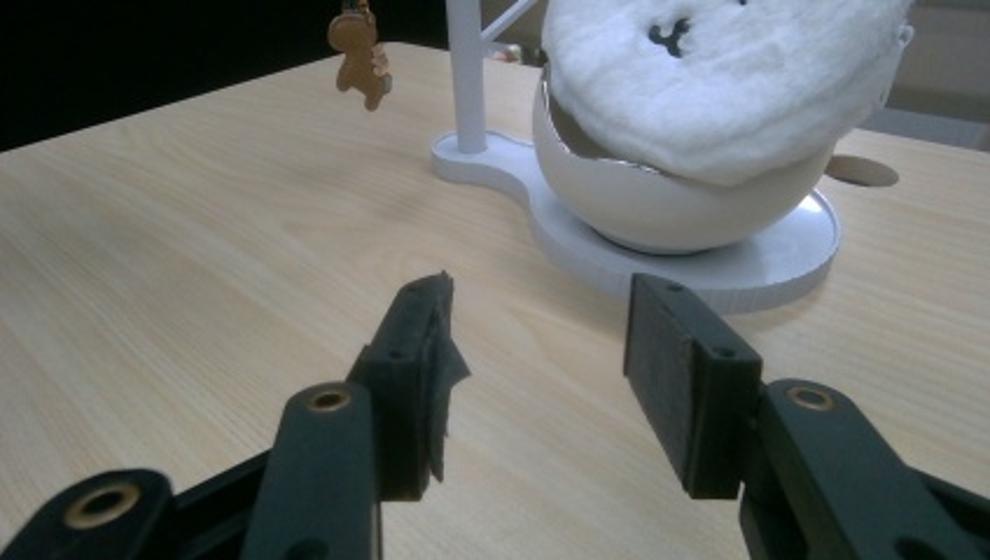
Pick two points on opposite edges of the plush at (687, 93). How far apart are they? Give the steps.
True span: about 12.1 cm
Opposite edges: (554, 93), (886, 93)
Apparent span = 886 - 554 = 332 px
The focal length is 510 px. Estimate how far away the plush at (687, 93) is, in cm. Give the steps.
Distance from the camera = focal length * true span / apparent span = 510 * 12.1 / 332 = 18.6 cm
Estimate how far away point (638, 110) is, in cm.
19.5
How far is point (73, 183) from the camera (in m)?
0.358
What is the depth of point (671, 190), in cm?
19.7
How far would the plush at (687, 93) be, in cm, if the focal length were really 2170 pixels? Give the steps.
Distance from the camera = focal length * true span / apparent span = 2170 * 12.1 / 332 = 79.1 cm
